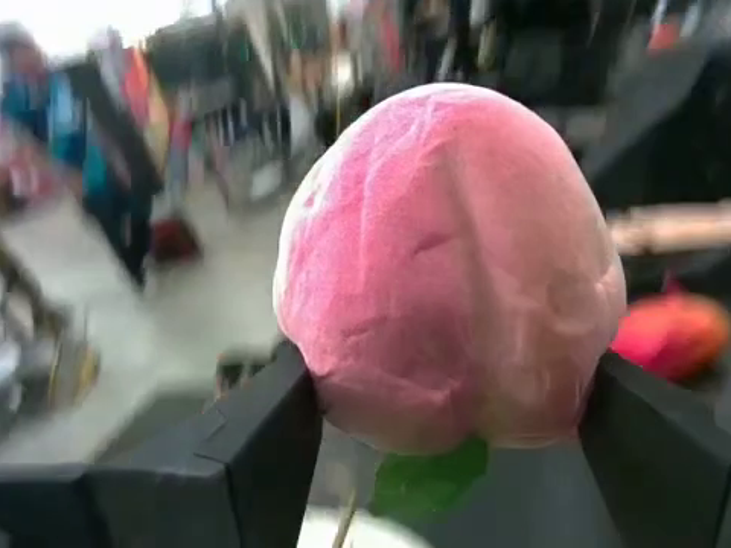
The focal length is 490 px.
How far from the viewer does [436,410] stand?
0.283 ft

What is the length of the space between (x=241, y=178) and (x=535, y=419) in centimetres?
440.0

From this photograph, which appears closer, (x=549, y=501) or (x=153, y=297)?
(x=549, y=501)

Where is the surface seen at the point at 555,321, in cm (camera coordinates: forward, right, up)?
(8.3, 3.3, -0.8)

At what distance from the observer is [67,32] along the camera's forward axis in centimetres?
390.5

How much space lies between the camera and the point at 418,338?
84 mm

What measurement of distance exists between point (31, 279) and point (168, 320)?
0.942 metres

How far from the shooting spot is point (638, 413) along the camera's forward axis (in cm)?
7.5

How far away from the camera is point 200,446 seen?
6.4 centimetres

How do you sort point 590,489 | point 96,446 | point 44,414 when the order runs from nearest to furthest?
point 590,489 < point 96,446 < point 44,414

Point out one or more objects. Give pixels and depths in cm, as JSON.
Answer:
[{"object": "green leaf", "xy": [430, 475], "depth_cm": 9.3}]

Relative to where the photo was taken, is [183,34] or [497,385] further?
[183,34]

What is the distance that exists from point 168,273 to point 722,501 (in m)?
4.018

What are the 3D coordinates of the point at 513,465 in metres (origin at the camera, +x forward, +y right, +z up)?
(0.391, 0.121, -0.156)

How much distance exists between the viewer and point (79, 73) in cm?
338.9

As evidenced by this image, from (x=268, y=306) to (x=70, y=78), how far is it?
2.122 m

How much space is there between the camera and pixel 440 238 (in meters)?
0.081

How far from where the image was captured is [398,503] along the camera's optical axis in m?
0.095
